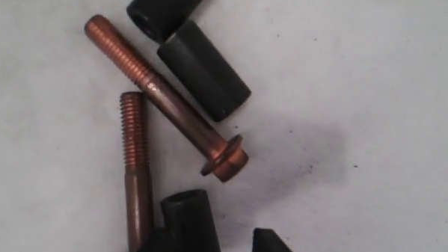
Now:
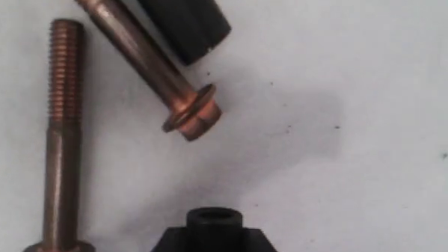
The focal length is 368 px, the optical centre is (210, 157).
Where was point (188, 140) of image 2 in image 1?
[222, 181]
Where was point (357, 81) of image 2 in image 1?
[365, 123]
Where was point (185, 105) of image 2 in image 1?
[218, 153]
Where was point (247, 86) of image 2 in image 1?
[269, 134]
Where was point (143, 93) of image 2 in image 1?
[186, 146]
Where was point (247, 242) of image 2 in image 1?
on the gripper
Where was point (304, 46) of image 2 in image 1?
[314, 99]
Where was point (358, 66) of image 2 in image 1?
[365, 110]
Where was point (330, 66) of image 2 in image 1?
[339, 112]
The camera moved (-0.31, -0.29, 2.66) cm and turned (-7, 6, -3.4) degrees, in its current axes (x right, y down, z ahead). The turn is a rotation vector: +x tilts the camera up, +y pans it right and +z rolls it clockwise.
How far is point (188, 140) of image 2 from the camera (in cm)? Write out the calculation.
Same point in image 1: (222, 181)
Lens distortion: small
With the camera's turn undone = (222, 181) rotated by (7, -6, 3.4) degrees = (183, 135)
Shift in x = 183 − 188 = -5 px, too small to triangulate
Estimated depth ≈ 11.8 cm
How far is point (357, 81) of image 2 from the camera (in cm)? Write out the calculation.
Same point in image 1: (365, 123)
Lens distortion: small
With the camera's turn undone = (365, 123) rotated by (7, -6, 3.4) degrees = (327, 87)
Shift in x = 327 − 357 = -30 px
Pixels from centre = 327 − 210 = 117 px
Depth = (focal length × move right − pixels from centre × move ahead) / shift = (368 × (-0.31) − 117 × 2.66) / (-30) = (-114.08 − 311.22) / (-30) = -425.3 / (-30) = 14.2 cm
